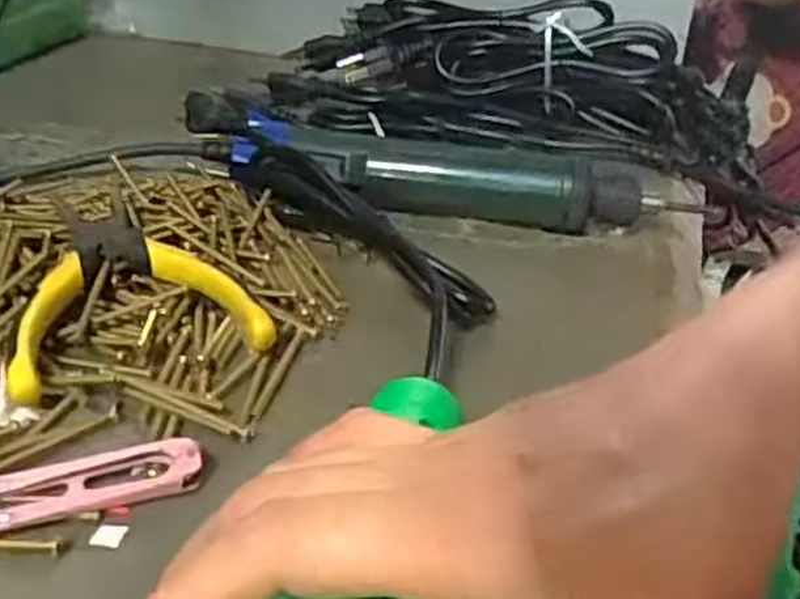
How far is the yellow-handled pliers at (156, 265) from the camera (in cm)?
37.3
